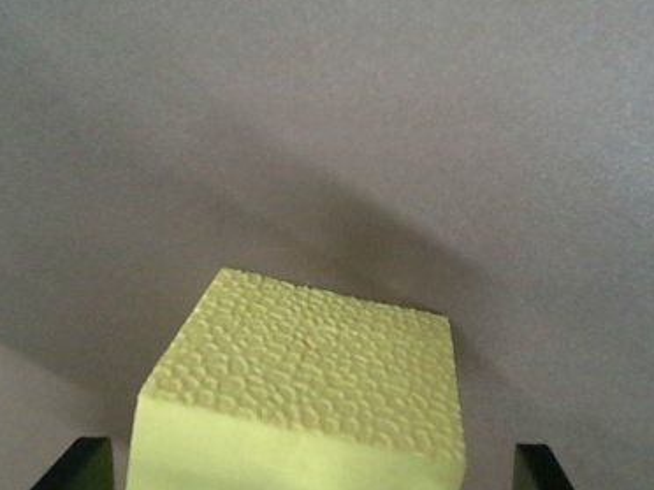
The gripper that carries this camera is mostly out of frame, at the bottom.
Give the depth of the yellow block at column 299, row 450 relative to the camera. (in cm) Its depth is about 12.0 centimetres.
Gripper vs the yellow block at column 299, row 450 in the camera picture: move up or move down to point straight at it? Move up in the image.
